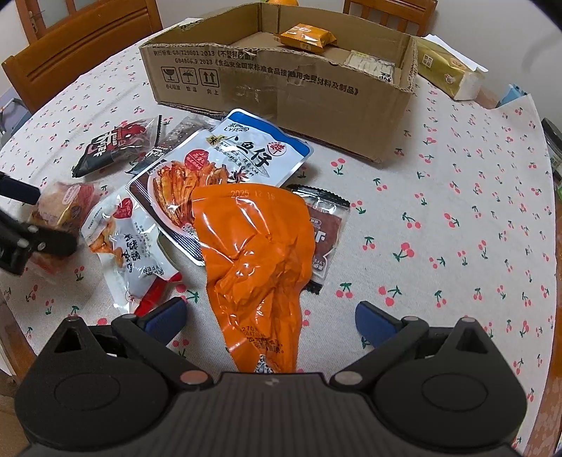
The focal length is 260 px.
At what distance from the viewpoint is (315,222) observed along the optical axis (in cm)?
16.9

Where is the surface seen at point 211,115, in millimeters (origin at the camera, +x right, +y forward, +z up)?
(-60, 228, 122)

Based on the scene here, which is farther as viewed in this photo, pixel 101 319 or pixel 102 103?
pixel 102 103

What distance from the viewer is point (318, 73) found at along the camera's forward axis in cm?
15.2

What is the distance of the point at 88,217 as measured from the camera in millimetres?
162

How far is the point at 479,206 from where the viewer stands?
0.628 feet

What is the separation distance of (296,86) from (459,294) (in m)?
0.195

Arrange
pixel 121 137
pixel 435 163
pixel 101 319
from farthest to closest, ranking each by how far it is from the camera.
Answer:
pixel 435 163 > pixel 121 137 > pixel 101 319

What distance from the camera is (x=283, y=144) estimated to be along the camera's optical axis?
0.571ft

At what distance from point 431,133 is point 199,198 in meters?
0.254

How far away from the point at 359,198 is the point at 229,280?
0.116 meters

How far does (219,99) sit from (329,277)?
18.0cm

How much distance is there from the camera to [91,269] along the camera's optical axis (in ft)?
0.503

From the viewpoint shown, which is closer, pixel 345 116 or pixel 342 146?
pixel 345 116

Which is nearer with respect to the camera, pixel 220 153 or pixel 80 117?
pixel 220 153

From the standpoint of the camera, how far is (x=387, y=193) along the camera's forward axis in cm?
19.1

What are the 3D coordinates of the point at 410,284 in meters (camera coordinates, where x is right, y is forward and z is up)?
(0.092, 0.157, -0.029)

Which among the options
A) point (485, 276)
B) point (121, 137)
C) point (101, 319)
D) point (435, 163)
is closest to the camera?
point (101, 319)

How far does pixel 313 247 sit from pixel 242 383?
106mm

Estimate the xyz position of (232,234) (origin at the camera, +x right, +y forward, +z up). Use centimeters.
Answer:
(-2.3, 14.3, 0.4)

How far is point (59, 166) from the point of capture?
0.668ft

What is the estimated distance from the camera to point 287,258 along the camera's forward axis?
13.8cm

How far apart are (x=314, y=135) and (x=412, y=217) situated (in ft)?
0.338
